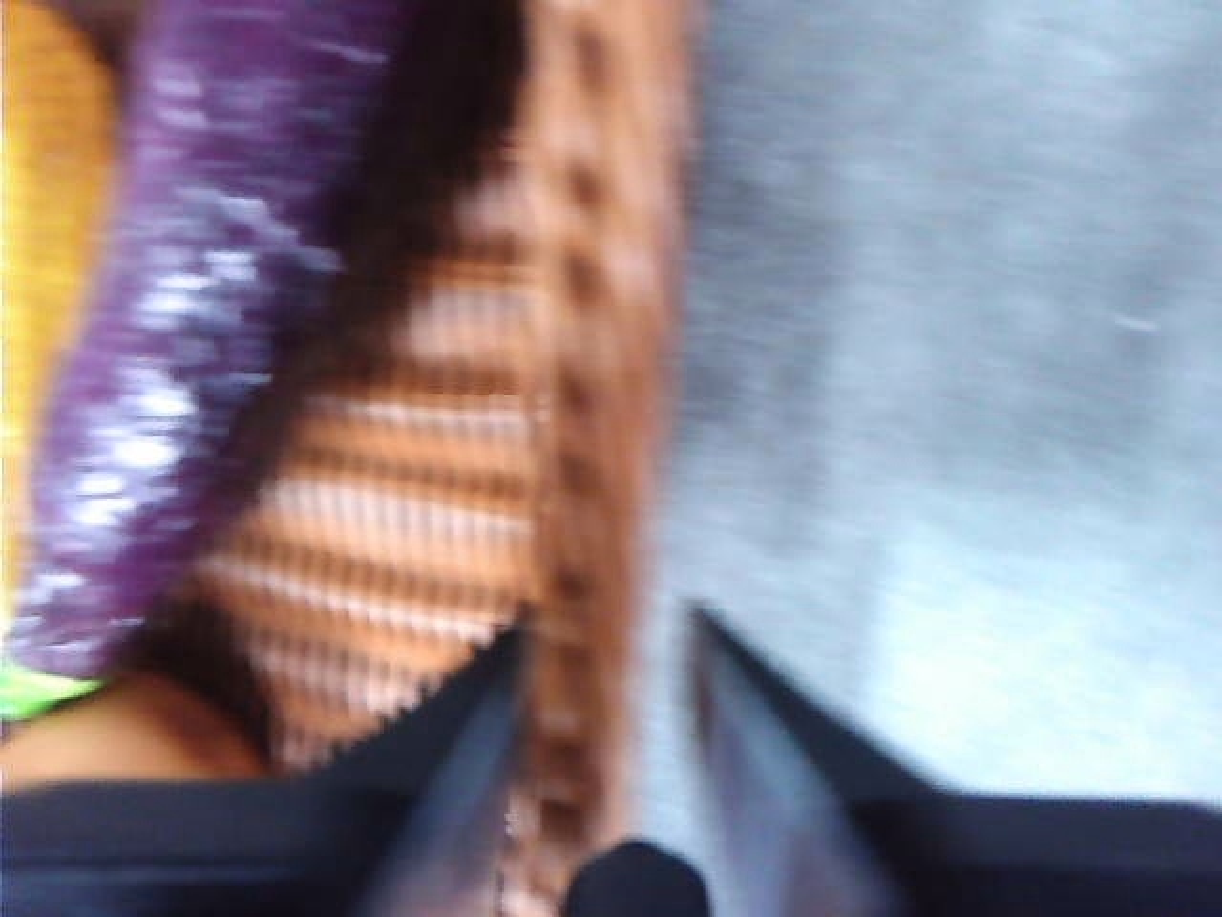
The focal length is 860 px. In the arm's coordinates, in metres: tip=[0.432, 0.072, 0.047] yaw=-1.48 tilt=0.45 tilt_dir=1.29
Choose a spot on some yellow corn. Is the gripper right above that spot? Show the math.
Yellow corn: at (58, 86)
Where the gripper would land: (692, 563)
Gap right in the picture ≈ -0.098 m
Gap up in the picture ≈ 0.081 m
Picture right, in the arm's axes = (cos(yaw), sin(yaw)) = (cos(-1.48), sin(-1.48)) = (0.091, -0.996)
Picture up, in the arm's axes = (-sin(yaw), cos(yaw)) = (0.996, 0.091)
Move = gap right × picture right + gap up × picture up = -0.098 × (0.091, -0.996) + 0.081 × (0.996, 0.091) = (0.072, 0.105) m
Target = tip + move = (0.432, 0.072) + (0.072, 0.105) = (0.504, 0.177) m
Distance to move = √(0.072² + 0.105²) = 0.127 m
Lined up (within 0.02 m)? 0.127 ≥ 0.02, so no
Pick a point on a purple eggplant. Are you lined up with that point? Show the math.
Purple eggplant: at (256, 94)
Where the gripper would land: (692, 563)
Gap right in the picture ≈ -0.034 m
Gap up in the picture ≈ 0.072 m
Picture right, in the arm's axes = (cos(yaw), sin(yaw)) = (cos(-1.48), sin(-1.48)) = (0.091, -0.996)
Picture up, in the arm's axes = (-sin(yaw), cos(yaw)) = (0.996, 0.091)
Move = gap right × picture right + gap up × picture up = -0.034 × (0.091, -0.996) + 0.072 × (0.996, 0.091) = (0.069, 0.040) m
Target = tip + move = (0.432, 0.072) + (0.069, 0.040) = (0.501, 0.112) m
Distance to move = √(0.069² + 0.040²) = 0.080 m
Lined up (within 0.02 m)? 0.080 ≥ 0.02, so no
